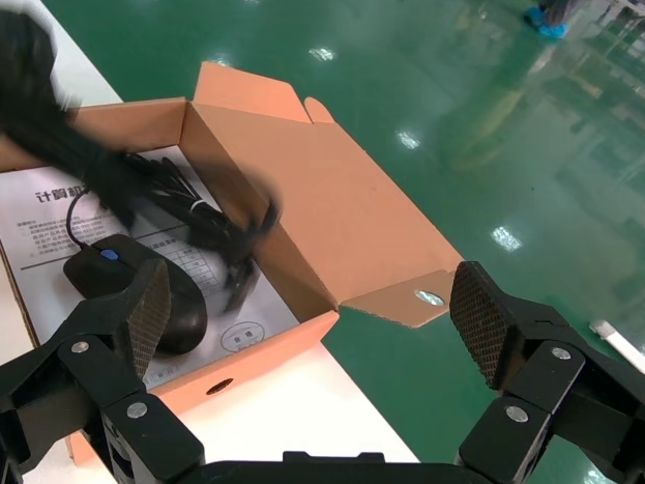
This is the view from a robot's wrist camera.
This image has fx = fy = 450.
Is it the case that the surface at column 148, row 440 lies farther from the camera than the surface at column 277, row 309? Write 1 for yes and 0 for no.

0

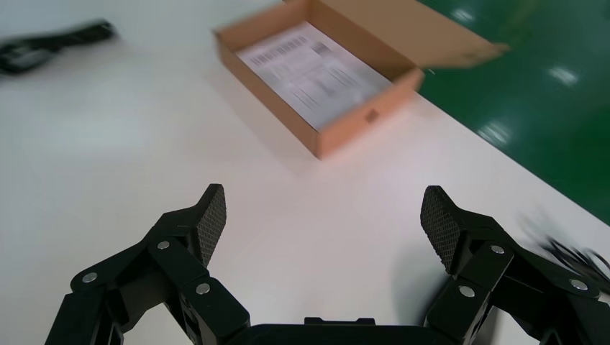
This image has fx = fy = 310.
Is it the case that the surface at column 49, row 302 lies farther from the camera than the surface at column 262, row 142? Write 1 for yes and 0 for no.

0

